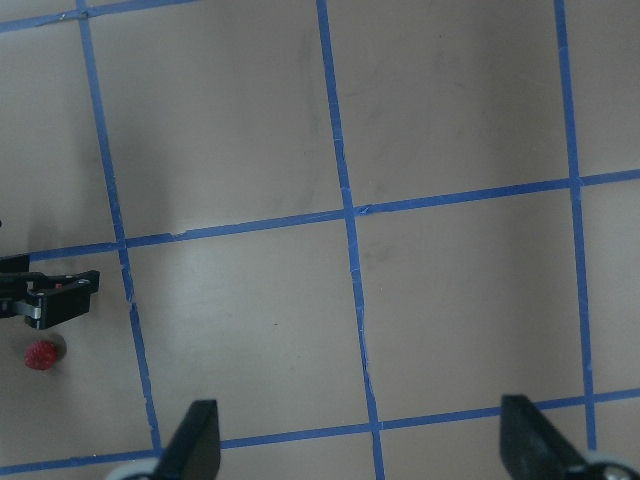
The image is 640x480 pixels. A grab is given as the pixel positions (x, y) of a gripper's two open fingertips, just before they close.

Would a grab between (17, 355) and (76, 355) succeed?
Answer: Yes

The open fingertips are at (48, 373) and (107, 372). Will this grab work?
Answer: No

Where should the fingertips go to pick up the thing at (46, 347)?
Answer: [[34, 333], [60, 372]]

